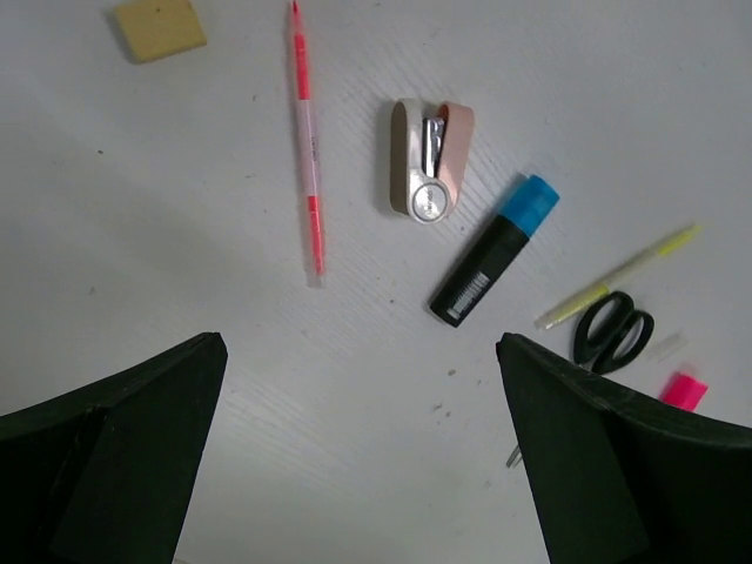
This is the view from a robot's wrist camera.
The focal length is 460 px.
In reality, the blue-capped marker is 0.025 m wide.
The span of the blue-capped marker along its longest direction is 0.104 m.
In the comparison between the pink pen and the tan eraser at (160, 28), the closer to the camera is the tan eraser.
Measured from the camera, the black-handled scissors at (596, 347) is 0.339 m away.
